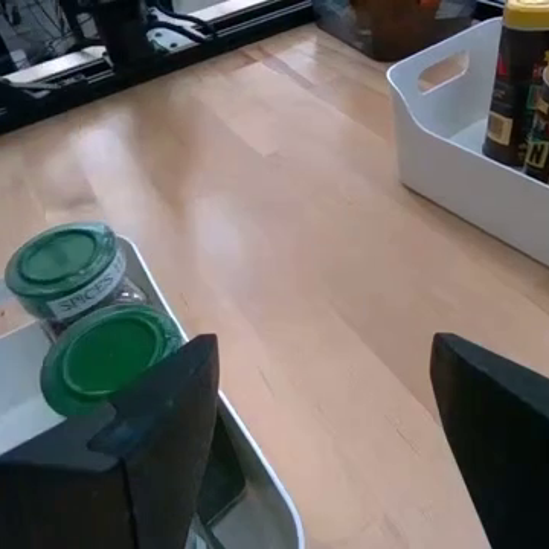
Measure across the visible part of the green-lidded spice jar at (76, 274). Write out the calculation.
Real size ≈ 4.1 cm
Edges: (20, 302), (122, 253)
Size in pixels = √((122 − 20)² + (302 − 253)²) = 113 px
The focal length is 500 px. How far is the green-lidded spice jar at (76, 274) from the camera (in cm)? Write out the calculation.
Distance = focal length × real size ÷ size in pixels = 500 × 4.1 ÷ 113 = 18.1 cm
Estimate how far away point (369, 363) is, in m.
0.271
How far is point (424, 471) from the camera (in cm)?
22.6
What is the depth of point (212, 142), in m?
0.466
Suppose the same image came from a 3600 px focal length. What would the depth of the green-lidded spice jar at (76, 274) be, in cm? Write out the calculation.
Distance = focal length × real size ÷ size in pixels = 3600 × 4.1 ÷ 113 = 130.6 cm
